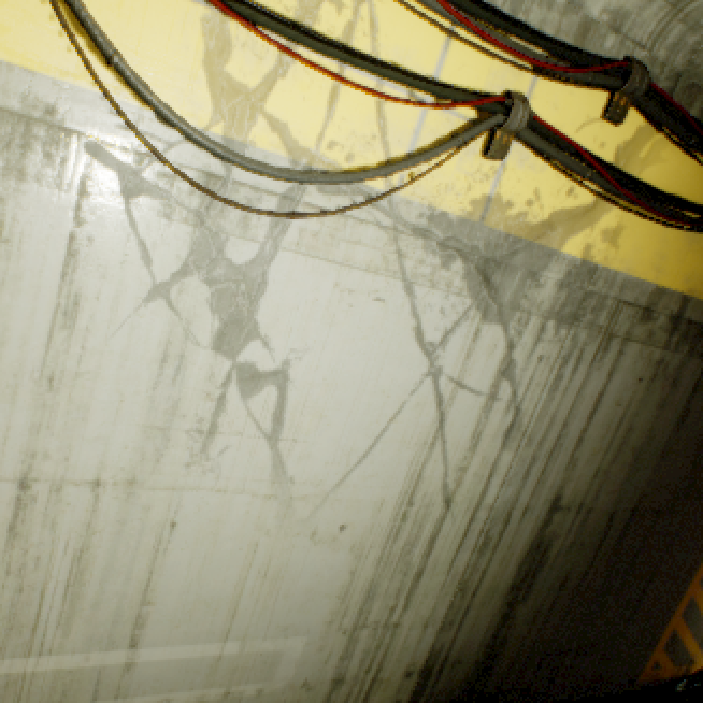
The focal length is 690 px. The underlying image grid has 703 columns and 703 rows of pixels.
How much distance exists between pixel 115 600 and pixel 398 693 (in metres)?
3.24

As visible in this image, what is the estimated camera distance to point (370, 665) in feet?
19.3

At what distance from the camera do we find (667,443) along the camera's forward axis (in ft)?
23.8

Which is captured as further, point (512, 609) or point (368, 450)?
point (512, 609)

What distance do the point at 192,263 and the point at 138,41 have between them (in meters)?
1.11

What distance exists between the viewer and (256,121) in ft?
12.3

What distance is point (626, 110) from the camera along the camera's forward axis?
207 inches

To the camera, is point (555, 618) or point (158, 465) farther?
point (555, 618)

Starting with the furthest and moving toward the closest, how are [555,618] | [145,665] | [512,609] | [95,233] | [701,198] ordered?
[555,618] → [512,609] → [701,198] → [145,665] → [95,233]

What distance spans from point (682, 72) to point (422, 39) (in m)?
2.31

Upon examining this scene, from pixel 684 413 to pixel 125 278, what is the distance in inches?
226

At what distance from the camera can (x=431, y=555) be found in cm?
582

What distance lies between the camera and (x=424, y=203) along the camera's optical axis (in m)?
4.57

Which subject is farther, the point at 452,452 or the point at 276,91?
the point at 452,452

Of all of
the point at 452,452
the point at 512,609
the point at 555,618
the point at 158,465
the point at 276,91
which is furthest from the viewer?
the point at 555,618

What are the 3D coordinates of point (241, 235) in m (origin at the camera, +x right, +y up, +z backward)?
(-0.64, 0.64, -3.89)

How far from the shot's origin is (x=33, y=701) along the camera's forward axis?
404cm

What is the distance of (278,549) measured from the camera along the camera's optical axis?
4.83 metres

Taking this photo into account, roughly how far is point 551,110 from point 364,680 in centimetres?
467

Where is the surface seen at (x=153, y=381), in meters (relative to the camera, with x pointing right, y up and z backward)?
(-1.16, -0.18, -3.85)

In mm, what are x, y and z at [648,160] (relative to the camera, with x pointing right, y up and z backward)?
(2095, 1365, -5642)

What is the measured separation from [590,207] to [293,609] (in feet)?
12.1

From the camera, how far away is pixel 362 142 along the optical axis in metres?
4.17
